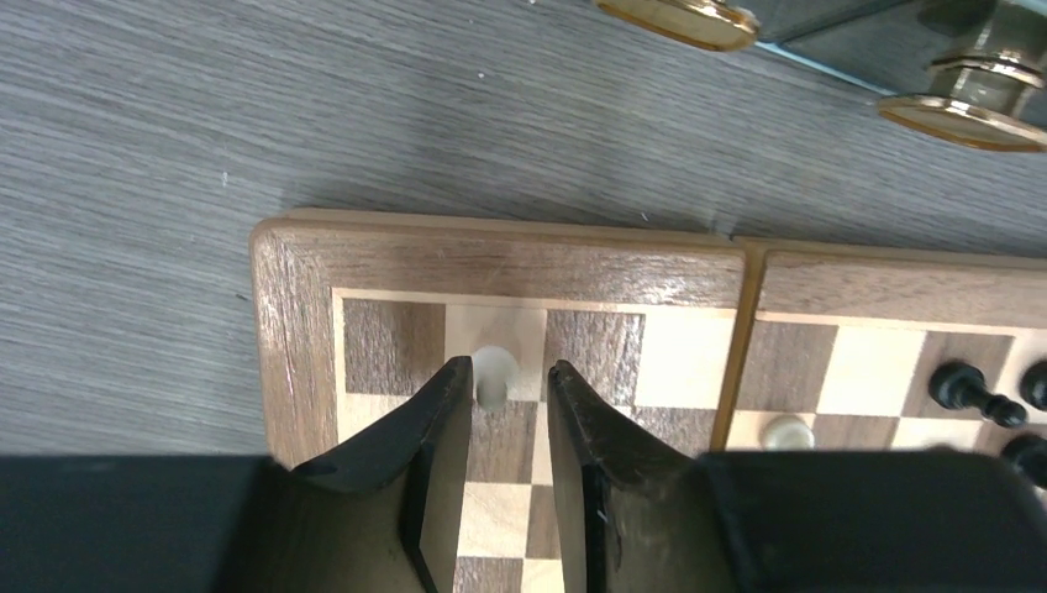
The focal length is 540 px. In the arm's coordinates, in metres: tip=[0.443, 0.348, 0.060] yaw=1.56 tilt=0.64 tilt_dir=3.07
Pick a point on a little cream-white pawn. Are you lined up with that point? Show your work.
Little cream-white pawn: at (495, 370)
Where the gripper would land, going straight down: (504, 353)
Gap right in the image ≈ -0.003 m
Gap up in the image ≈ -0.004 m
Image right, in the arm's axes = (cos(yaw), sin(yaw)) = (cos(1.56), sin(1.56)) = (0.011, 1.000)
Image up, in the arm's axes = (-sin(yaw), cos(yaw)) = (-1.000, 0.011)
Move = gap right * image right + gap up * image up = -0.003 * (0.011, 1.000) + (-0.004) * (-1.000, 0.011) = (0.004, -0.003) m
New position = tip + move = (0.443, 0.348) + (0.004, -0.003) = (0.447, 0.345) m
Distance to move = sqrt(0.004^2 + (-0.003)^2) = 0.005 m
Lined up (within 0.02 m)? 0.005 < 0.02, so yes
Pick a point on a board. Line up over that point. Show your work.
Board: at (390, 290)
Where the gripper would land, going straight down: (504, 353)
Gap right in the image ≈ -0.033 m
Gap up in the image ≈ 0.020 m
Image right, in the arm's axes = (cos(yaw), sin(yaw)) = (cos(1.56), sin(1.56)) = (0.011, 1.000)
Image up, in the arm's axes = (-sin(yaw), cos(yaw)) = (-1.000, 0.011)
Move = gap right * image right + gap up * image up = -0.033 * (0.011, 1.000) + 0.020 * (-1.000, 0.011) = (-0.020, -0.033) m
New position = tip + move = (0.443, 0.348) + (-0.020, -0.033) = (0.423, 0.315) m
Distance to move = sqrt((-0.020)^2 + (-0.033)^2) = 0.039 m
Lined up to begin with (within 0.02 m)? 0.039 >= 0.02, so no
